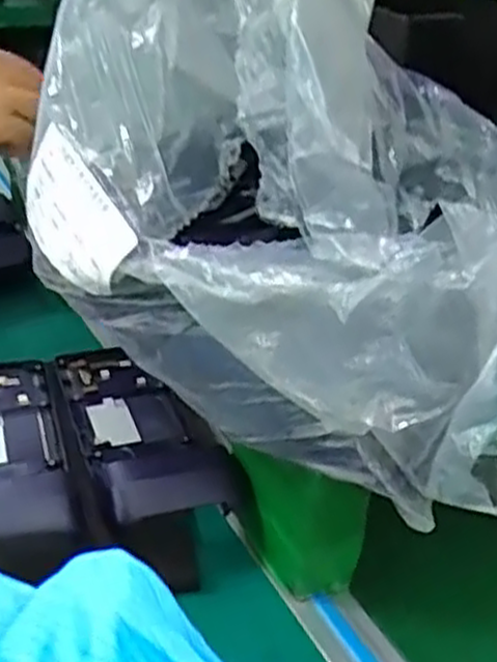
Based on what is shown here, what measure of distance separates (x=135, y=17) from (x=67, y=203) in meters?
0.110

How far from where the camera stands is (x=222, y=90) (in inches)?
17.72

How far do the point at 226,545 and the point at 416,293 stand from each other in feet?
0.769

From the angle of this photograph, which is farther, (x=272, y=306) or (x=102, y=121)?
(x=102, y=121)

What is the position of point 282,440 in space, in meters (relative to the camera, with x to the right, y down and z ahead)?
(0.017, 0.055, 0.402)

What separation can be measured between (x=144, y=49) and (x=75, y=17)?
0.135ft

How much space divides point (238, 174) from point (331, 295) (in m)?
0.161

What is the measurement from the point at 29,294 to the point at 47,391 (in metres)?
0.153

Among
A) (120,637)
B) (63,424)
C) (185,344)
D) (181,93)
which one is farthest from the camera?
(63,424)

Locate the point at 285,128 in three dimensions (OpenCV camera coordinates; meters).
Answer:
(0.016, -0.087, 0.375)

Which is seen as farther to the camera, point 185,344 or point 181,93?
point 181,93

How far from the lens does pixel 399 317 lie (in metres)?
0.338

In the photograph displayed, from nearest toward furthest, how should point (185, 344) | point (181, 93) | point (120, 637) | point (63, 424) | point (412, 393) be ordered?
point (120, 637)
point (412, 393)
point (185, 344)
point (181, 93)
point (63, 424)

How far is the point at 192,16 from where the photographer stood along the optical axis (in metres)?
0.436

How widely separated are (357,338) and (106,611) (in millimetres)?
158

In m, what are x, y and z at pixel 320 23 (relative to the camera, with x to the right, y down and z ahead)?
(0.031, -0.134, 0.382)

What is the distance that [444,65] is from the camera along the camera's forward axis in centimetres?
56.7

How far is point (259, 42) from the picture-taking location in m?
0.390

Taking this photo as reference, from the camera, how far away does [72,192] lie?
394 mm

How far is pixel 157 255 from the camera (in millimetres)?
370

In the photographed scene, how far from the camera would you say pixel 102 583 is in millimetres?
260

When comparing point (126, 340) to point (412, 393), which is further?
point (126, 340)

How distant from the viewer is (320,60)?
388mm
